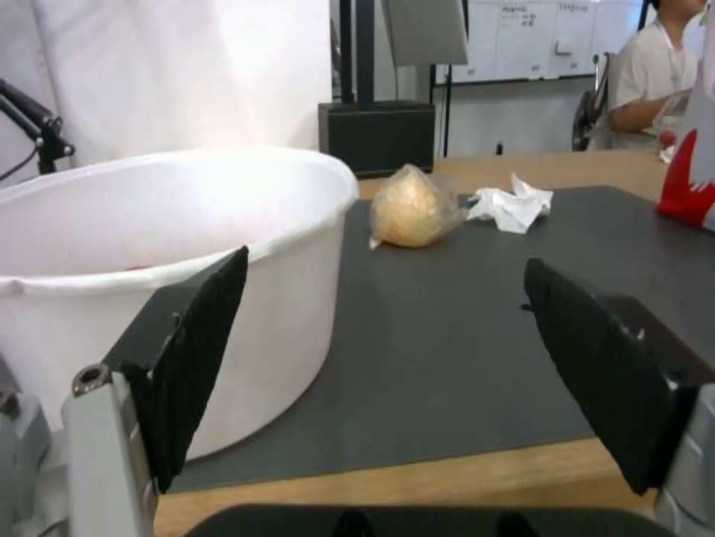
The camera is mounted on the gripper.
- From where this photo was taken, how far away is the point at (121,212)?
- about 287 millimetres
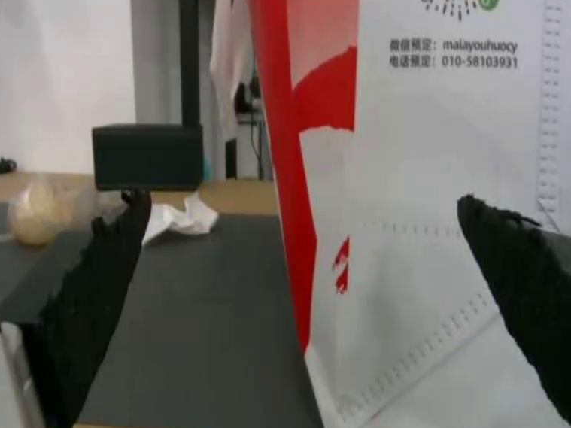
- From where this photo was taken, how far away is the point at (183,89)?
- about 972 millimetres
